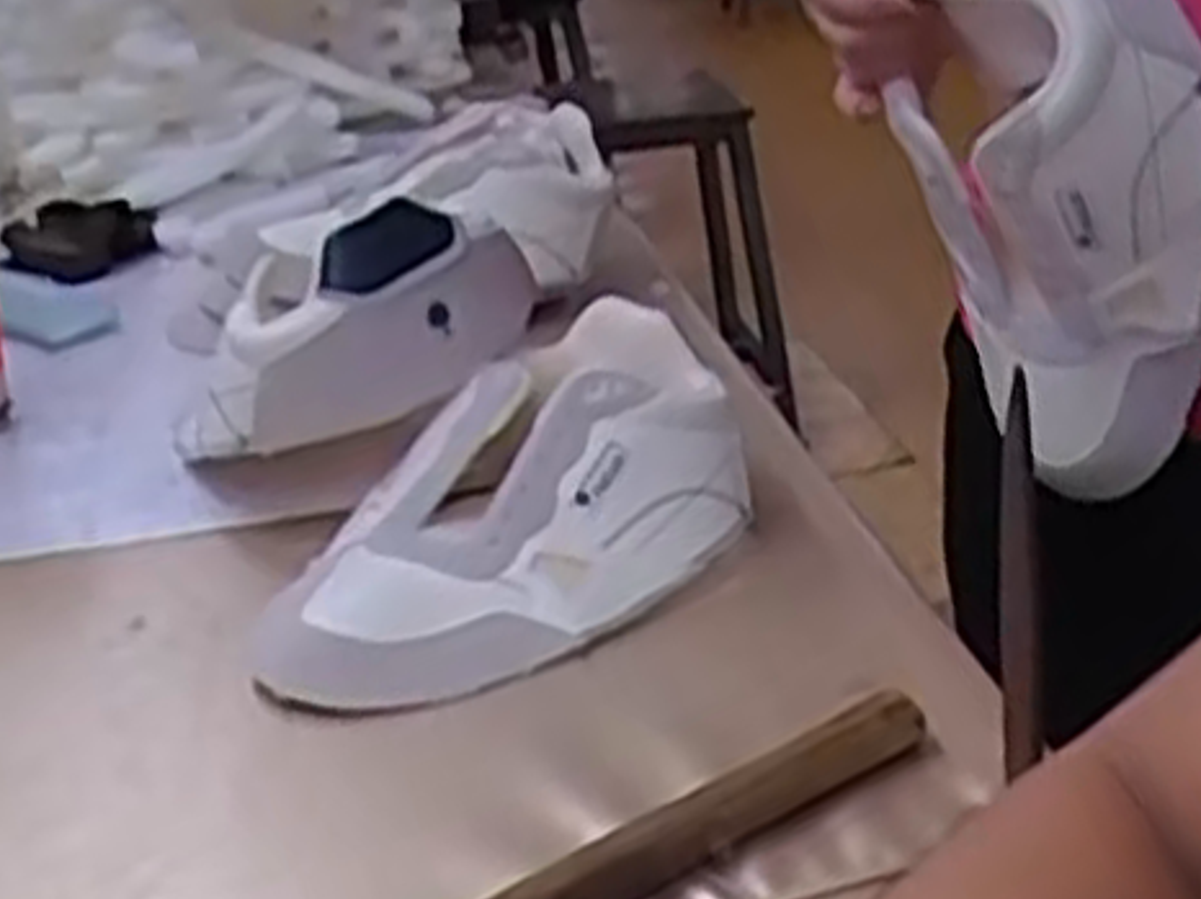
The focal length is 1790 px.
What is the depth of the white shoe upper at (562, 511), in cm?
77.4
